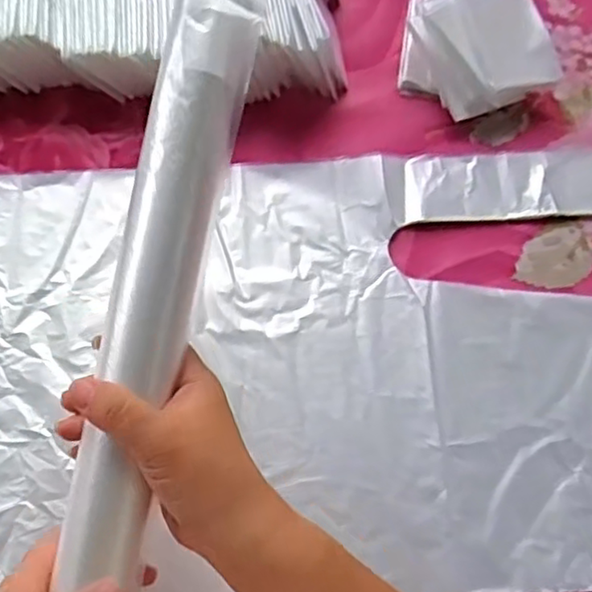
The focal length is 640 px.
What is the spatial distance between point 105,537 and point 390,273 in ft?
0.904

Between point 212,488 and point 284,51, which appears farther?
point 284,51

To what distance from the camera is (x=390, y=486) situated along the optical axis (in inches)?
16.19

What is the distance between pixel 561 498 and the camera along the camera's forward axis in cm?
43.8

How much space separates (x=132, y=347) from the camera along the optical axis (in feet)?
0.967

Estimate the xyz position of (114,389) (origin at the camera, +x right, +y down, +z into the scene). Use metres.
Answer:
(-0.081, 0.042, 0.270)

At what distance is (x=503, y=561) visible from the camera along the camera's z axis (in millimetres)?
410

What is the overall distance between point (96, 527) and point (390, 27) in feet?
1.469

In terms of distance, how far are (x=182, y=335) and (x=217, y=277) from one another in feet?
0.451

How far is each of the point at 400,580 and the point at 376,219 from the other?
9.63 inches

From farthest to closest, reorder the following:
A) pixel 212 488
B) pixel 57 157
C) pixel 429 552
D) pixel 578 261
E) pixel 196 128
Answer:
pixel 578 261 → pixel 57 157 → pixel 429 552 → pixel 196 128 → pixel 212 488

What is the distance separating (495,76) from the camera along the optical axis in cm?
51.5

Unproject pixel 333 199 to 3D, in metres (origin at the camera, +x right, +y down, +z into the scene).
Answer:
(0.022, -0.066, 0.487)

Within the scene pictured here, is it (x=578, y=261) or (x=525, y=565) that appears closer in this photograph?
(x=525, y=565)

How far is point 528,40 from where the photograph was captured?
53.9 centimetres

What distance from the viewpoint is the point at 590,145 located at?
0.551m

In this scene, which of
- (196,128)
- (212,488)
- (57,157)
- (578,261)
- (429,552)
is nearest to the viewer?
(212,488)

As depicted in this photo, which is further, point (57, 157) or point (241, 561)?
point (57, 157)

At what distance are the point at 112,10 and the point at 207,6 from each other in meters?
0.174

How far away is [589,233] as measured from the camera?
520 mm

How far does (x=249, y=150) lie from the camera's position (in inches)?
19.08

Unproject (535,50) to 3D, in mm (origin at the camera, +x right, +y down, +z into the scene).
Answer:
(164, -172, 537)

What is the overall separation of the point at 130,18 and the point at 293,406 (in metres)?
0.290
